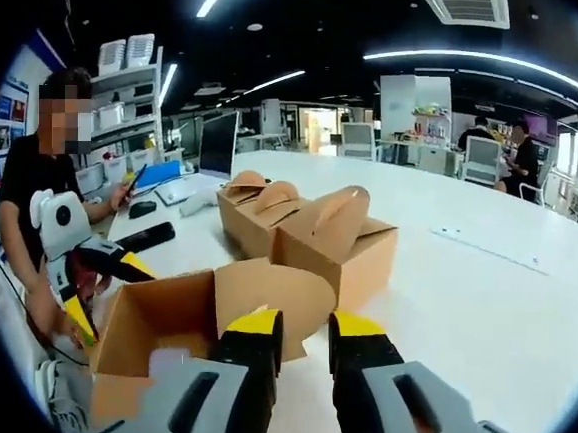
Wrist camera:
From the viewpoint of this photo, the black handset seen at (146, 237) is 379 mm away.
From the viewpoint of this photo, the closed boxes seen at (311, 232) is 203 mm away.
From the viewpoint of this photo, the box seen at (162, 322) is 168 mm away.
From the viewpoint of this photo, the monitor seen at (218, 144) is 765 mm away.
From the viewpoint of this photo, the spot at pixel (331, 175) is 780 mm away.
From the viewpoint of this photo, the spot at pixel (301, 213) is 230 mm away.
